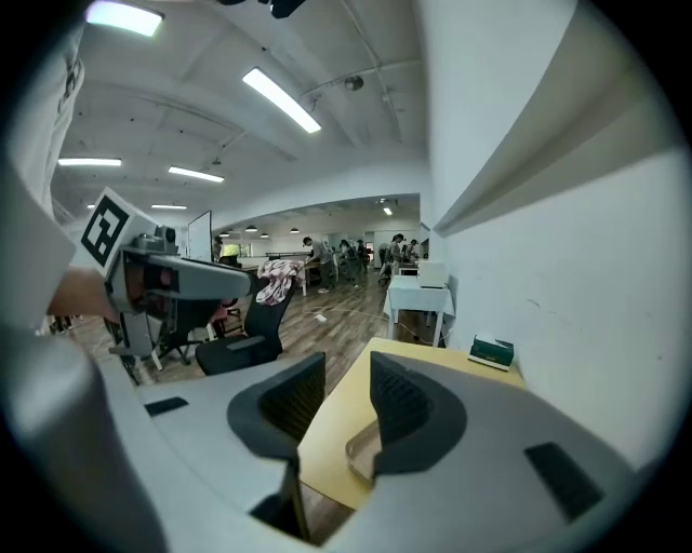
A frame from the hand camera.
1. 5.4 m: is pixel column 270, row 157 farther than that from the camera?
no
2. What distance separates pixel column 252, row 145 from the camera? Reply in plain English.
The camera is 2.59 m from pixel column 252, row 145.
3. Say which is more distant from the camera: pixel column 279, row 278 or pixel column 418, row 150. Reply in plain English.
Pixel column 418, row 150 sits farther back.
